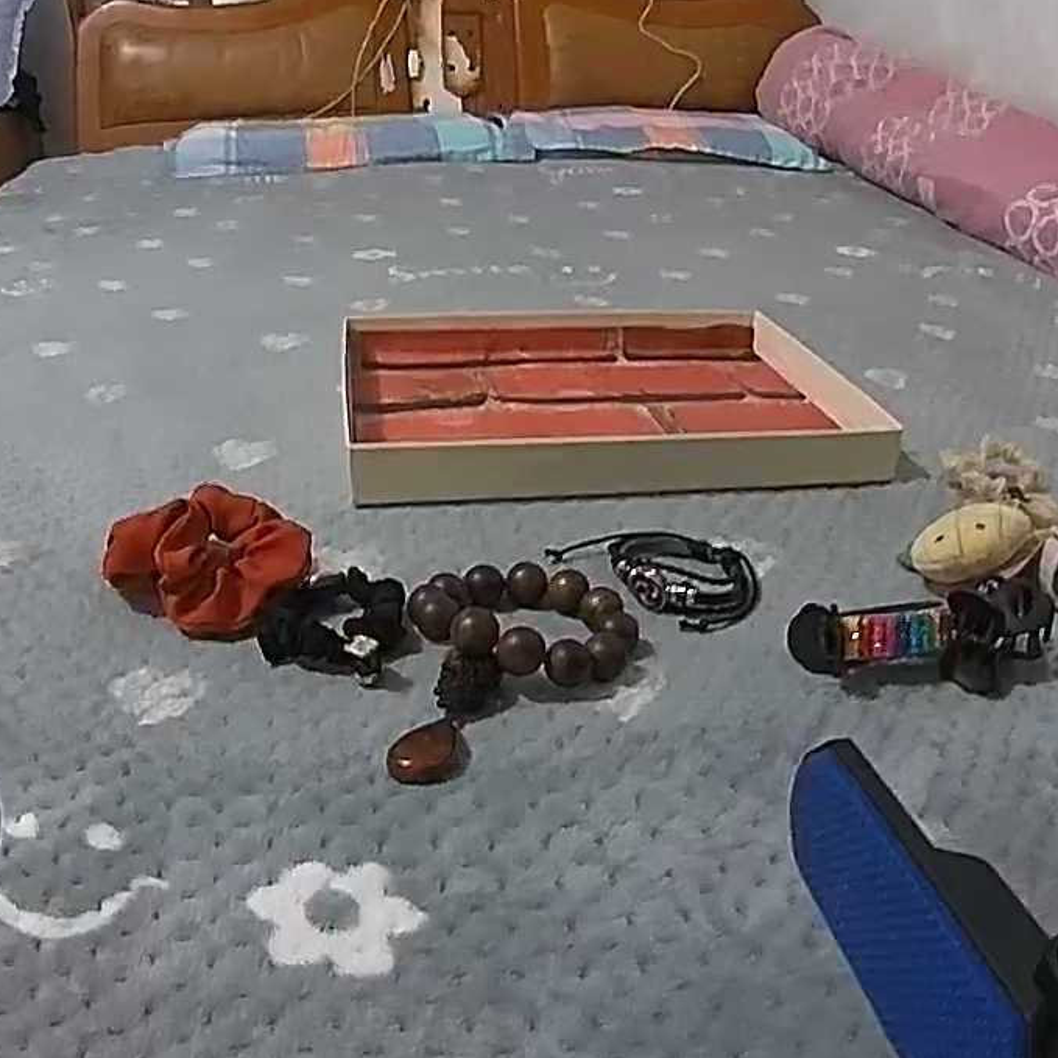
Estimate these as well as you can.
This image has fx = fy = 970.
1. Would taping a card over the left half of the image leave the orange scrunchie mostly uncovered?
no
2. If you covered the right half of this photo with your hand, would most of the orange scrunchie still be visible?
yes
